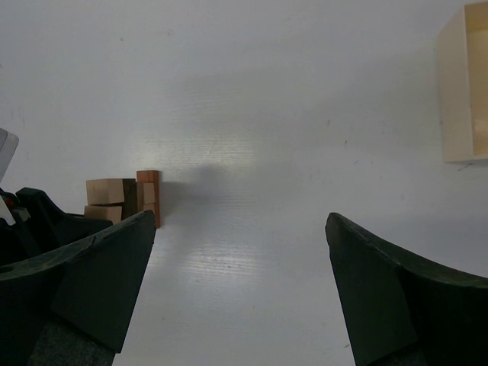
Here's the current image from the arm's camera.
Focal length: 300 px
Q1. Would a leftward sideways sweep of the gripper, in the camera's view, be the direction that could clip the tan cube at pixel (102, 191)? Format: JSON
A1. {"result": "yes"}

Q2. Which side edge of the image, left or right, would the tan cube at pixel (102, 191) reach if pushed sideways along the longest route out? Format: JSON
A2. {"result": "right"}

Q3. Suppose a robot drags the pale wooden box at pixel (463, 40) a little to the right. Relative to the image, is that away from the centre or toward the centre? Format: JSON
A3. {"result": "away from the centre"}

